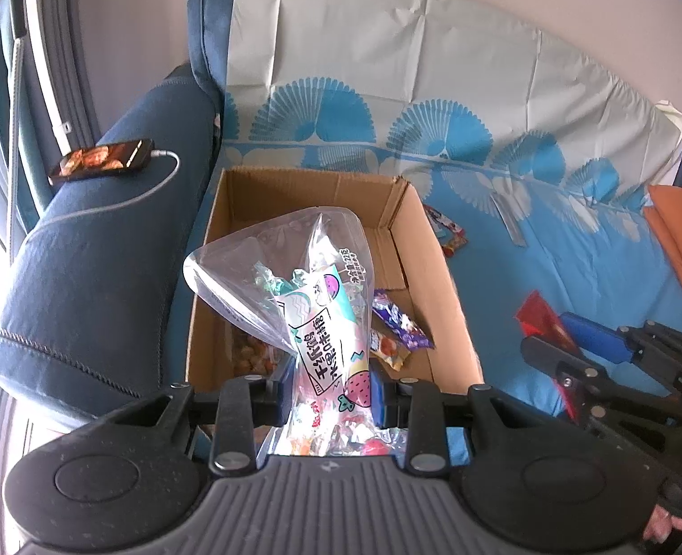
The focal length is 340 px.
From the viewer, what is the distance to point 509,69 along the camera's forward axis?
62.1 cm

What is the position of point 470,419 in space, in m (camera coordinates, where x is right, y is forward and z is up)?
(0.039, 0.089, -0.043)

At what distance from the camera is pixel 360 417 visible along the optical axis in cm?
13.9

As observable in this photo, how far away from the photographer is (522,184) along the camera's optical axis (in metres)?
0.783

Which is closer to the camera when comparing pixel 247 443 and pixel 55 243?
pixel 247 443

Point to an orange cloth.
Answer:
[677,234]

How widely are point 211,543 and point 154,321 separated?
14.57 inches

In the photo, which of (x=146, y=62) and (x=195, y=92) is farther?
(x=146, y=62)

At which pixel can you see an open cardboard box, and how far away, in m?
[436,270], 0.413 m

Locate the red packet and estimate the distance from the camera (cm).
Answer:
(536, 313), 17.2 cm

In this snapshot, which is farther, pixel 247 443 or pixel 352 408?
pixel 352 408

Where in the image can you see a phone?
(102,161)

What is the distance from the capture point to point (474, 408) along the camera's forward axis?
0.284 ft

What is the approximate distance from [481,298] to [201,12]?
0.788m

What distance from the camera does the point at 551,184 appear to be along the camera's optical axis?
2.664 feet

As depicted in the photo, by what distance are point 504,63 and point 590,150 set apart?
40.5cm

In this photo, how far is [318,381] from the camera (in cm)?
14.2

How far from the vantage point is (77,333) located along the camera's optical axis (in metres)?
0.239

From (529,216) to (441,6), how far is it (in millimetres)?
538

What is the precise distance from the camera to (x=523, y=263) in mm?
614

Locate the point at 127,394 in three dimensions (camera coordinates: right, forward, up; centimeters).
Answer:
(-21.1, 26.8, -11.5)
